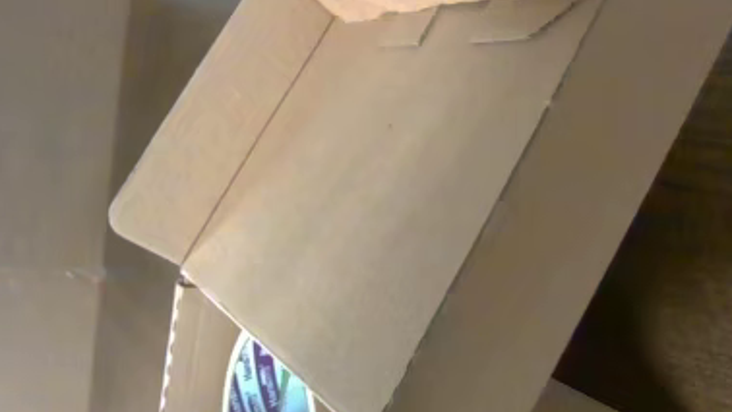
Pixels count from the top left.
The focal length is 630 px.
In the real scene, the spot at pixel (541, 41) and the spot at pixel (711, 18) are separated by 0.055 meters, point to point.
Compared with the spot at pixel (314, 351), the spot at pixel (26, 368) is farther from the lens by 0.703 meters.
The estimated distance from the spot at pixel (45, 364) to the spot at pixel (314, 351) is 0.855 meters.
